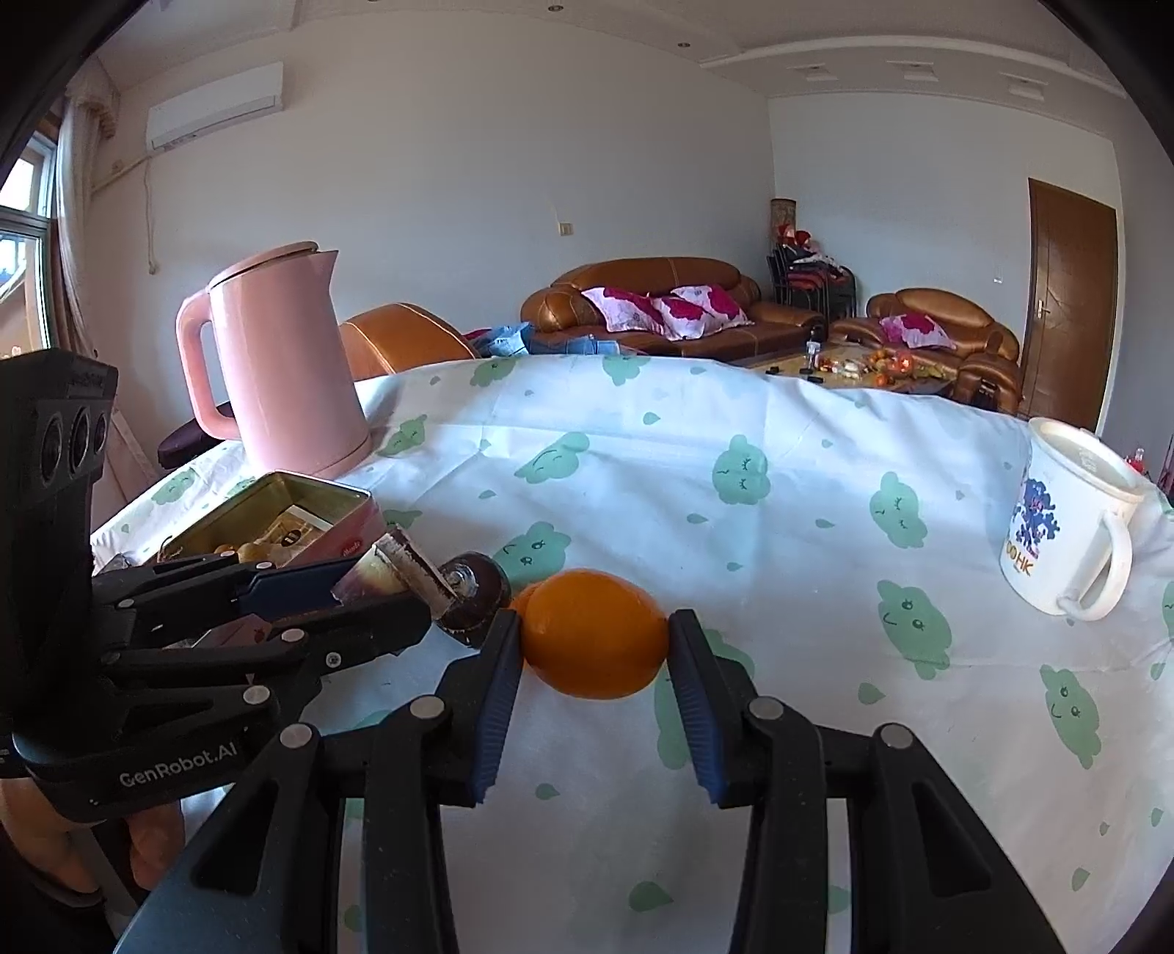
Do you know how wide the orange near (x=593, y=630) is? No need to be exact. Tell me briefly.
Looks like 4 centimeters.

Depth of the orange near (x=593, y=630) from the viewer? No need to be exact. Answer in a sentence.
The camera is 11 centimeters from the orange near (x=593, y=630).

